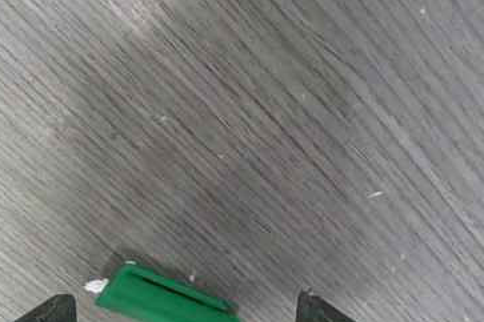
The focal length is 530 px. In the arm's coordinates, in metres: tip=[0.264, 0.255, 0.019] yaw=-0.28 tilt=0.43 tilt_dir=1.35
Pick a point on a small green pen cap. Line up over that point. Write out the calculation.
Small green pen cap: pixel (138, 293)
Spot straight below the gripper: (181, 300)
Error right in the image ≈ -0.012 m
Error up in the image ≈ 0.003 m
Image right, in the arm's axes = (cos(yaw), sin(yaw)) = (cos(-0.28), sin(-0.28)) = (0.961, -0.276)
Image up, in the arm's axes = (-sin(yaw), cos(yaw)) = (0.276, 0.961)
Move = error right * image right + error up * image up = -0.012 * (0.961, -0.276) + 0.003 * (0.276, 0.961) = (-0.011, 0.006) m
Target = tip + move = (0.264, 0.255) + (-0.011, 0.006) = (0.253, 0.261) m
Length of the move = sqrt((-0.011)^2 + 0.006^2) = 0.013 m
Already lined up (within 0.02 m)? 0.013 < 0.02, so yes
